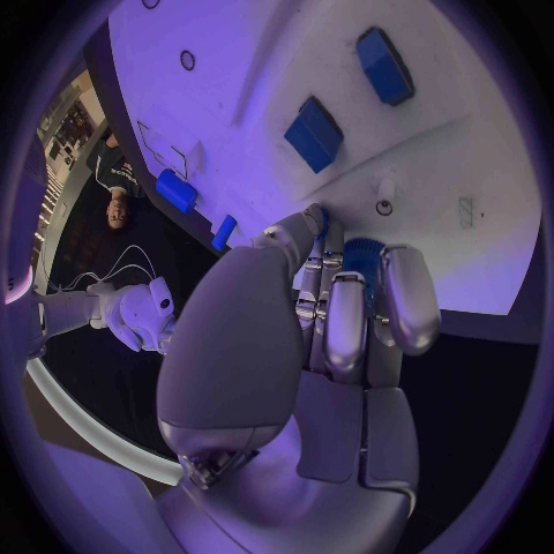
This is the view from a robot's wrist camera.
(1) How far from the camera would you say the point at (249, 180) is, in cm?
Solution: 13.2
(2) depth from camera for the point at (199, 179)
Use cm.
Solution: 17.1
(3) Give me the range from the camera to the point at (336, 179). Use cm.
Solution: 8.8
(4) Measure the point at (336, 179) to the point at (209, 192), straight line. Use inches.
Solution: 6.6
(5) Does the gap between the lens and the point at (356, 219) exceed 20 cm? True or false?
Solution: False
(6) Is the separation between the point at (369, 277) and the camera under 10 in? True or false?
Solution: True
